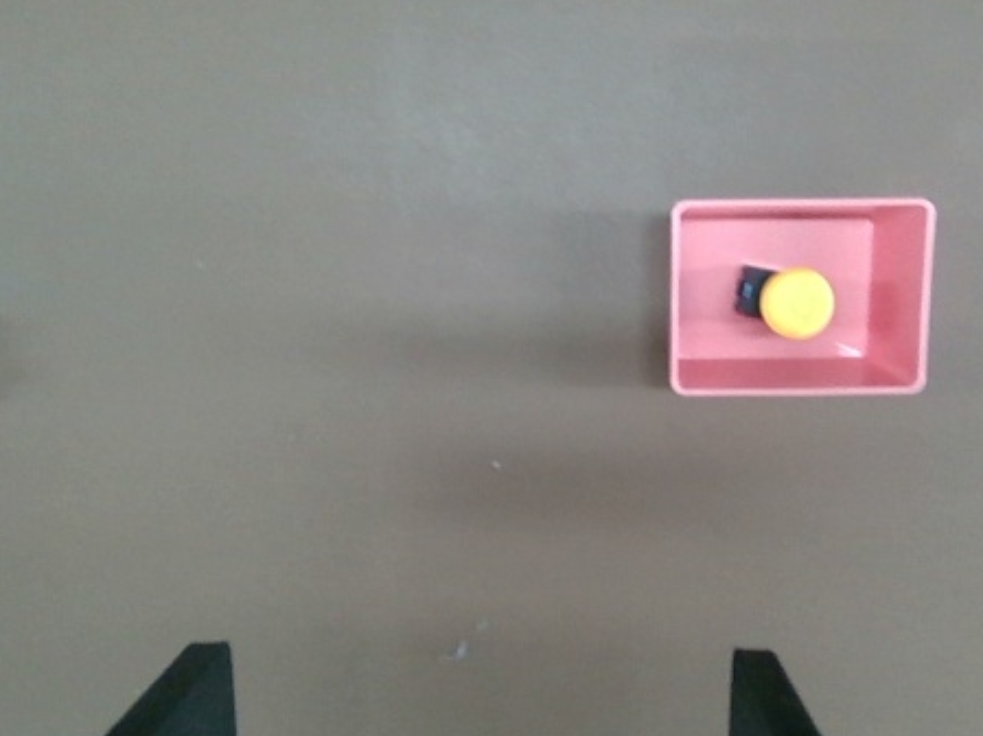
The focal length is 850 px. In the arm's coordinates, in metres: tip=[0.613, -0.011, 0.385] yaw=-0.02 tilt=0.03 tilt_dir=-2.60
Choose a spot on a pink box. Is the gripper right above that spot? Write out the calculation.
Pink box: pixel (874, 244)
Going straight down, the gripper lands at: (540, 374)
Offset right in the image ≈ 0.211 m
Offset up in the image ≈ 0.081 m
Image right, in the arm's axes = (cos(yaw), sin(yaw)) = (cos(-0.02), sin(-0.02)) = (1.000, -0.020)
Image up, in the arm's axes = (-sin(yaw), cos(yaw)) = (0.020, 1.000)
Move = offset right × image right + offset up × image up = 0.211 × (1.000, -0.020) + 0.081 × (0.020, 1.000) = (0.213, 0.077) m
Goal = tip + move = (0.613, -0.011) + (0.213, 0.077) = (0.826, 0.066) m
Length of the move = √(0.213² + 0.077²) = 0.226 m
Lined up (within 0.02 m)? 0.226 ≥ 0.02, so no
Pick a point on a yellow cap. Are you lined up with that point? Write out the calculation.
Yellow cap: pixel (795, 299)
Going straight down, the gripper lands at: (540, 374)
Offset right in the image ≈ 0.141 m
Offset up in the image ≈ 0.053 m
Image right, in the arm's axes = (cos(yaw), sin(yaw)) = (cos(-0.02), sin(-0.02)) = (1.000, -0.020)
Image up, in the arm's axes = (-sin(yaw), cos(yaw)) = (0.020, 1.000)
Move = offset right × image right + offset up × image up = 0.141 × (1.000, -0.020) + 0.053 × (0.020, 1.000) = (0.142, 0.050) m
Goal = tip + move = (0.613, -0.011) + (0.142, 0.050) = (0.755, 0.039) m
Length of the move = √(0.142² + 0.050²) = 0.151 m
Lined up (within 0.02 m)? 0.151 ≥ 0.02, so no
